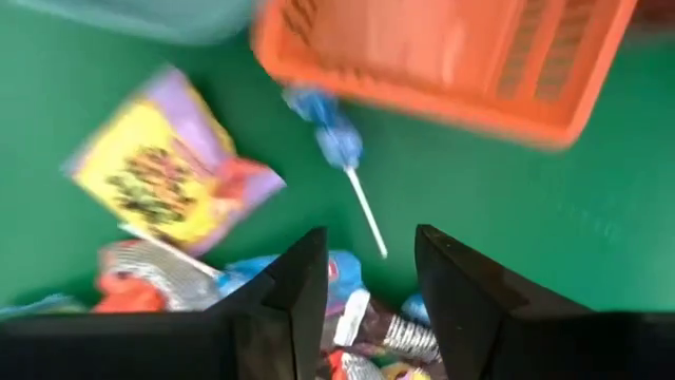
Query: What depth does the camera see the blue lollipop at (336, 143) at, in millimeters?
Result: 161
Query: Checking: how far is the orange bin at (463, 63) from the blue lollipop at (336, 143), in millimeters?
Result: 73
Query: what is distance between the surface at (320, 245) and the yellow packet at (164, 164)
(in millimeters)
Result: 108
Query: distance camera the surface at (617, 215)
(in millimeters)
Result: 190
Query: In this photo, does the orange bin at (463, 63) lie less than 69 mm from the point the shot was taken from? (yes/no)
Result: No
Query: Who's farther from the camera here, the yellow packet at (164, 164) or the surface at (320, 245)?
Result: yellow packet at (164, 164)
